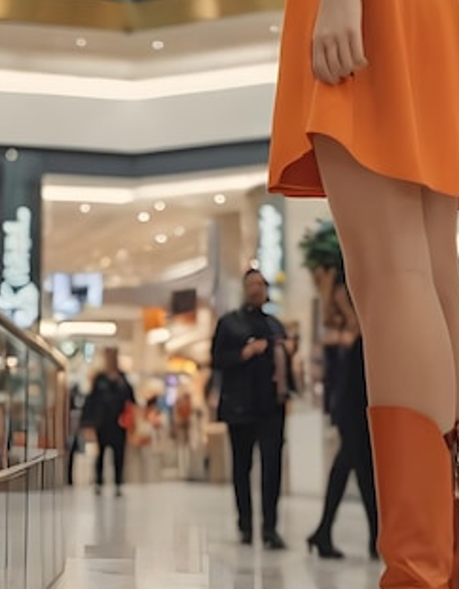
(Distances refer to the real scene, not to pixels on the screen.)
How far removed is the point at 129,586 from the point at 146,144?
10.2 metres

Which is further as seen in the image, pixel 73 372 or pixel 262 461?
pixel 73 372

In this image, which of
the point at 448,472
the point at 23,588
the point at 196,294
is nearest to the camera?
the point at 448,472

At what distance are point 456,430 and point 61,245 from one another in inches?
718

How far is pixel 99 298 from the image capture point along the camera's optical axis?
2184cm

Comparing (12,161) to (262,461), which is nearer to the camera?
(262,461)

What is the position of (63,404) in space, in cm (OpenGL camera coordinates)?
(-70, -47, -603)

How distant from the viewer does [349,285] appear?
2.02 metres

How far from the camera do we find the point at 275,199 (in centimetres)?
1509

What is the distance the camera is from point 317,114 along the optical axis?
6.23ft

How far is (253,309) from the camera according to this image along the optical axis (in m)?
7.33

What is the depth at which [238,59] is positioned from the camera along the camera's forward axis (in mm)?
13870

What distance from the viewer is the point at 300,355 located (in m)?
15.3

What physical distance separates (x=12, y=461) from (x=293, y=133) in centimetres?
135

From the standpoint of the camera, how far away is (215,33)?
1332cm

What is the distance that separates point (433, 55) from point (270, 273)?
43.1 feet

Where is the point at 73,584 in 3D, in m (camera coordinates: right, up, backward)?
(-0.49, -0.91, -4.48)

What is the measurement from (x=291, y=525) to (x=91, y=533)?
6.91 ft

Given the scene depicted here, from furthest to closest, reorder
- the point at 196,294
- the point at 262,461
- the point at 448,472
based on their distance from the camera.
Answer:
the point at 196,294
the point at 262,461
the point at 448,472

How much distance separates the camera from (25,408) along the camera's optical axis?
3544 millimetres

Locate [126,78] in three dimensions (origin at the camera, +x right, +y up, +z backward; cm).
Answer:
(-104, 219, -1426)

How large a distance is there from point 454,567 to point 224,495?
1178 centimetres

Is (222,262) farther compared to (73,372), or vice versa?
(73,372)
